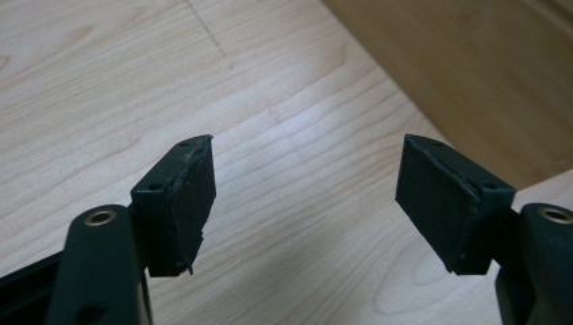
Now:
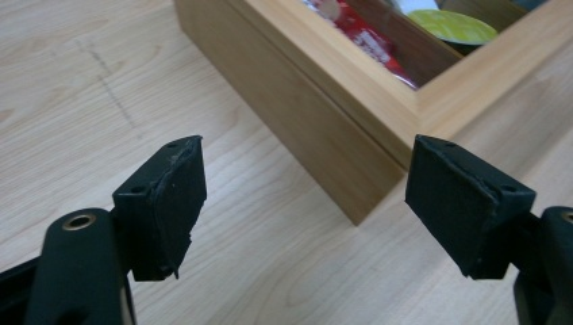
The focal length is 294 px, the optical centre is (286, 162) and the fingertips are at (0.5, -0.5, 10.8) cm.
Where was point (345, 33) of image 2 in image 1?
out of view
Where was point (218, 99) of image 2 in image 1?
[322, 32]
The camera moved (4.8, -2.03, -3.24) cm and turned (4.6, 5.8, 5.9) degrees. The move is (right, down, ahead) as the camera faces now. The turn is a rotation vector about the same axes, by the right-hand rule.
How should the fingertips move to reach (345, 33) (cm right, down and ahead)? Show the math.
Match in image 1: out of view, so can't triangulate
Depth: about 18.2 cm
Right of the camera = (x - centre x) * depth / focal length = (345 - 286) * 18.2 / 294 = 3.7 cm
Down from the camera = (y - centre y) * depth / focal length = (33 - 162) * 18.2 / 294 = -8.0 cm
Offset = (right, down, depth) - fingertips = (3.7, -8.0, 18.2) - (0.5, -0.5, 10.8) = (3.2, -7.5, 7.4) cm
Between the fingers? no
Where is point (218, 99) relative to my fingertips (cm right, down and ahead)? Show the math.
Match in image 1: (322, 32)
Lens distortion: small
Corrected for the turn = (322, 32) rotated by (-4.6, -5.8, -5.9) degrees = (280, 58)
Shift in x = 280 - 218 = 62 px
Pixels from centre = 280 - 286 = -6 px
Depth = (focal length * move right - pixels from centre * move ahead) / shift = (294 * 4.8 - (-6) * (-3.24)) / 62 = (1411.2 - 19.44) / 62 = 1391.76 / 62 = 22.4 cm
Right of the camera = (x - centre x) * depth / focal length = (218 - 286) * 22.4 / 294 = -5.2 cm
Down from the camera = (y - centre y) * depth / focal length = (99 - 162) * 22.4 / 294 = -4.8 cm
Offset = (right, down, depth) - fingertips = (-5.2, -4.8, 22.4) - (0.5, -0.5, 10.8) = (-5.7, -4.3, 11.6) cm
Between the fingers? no
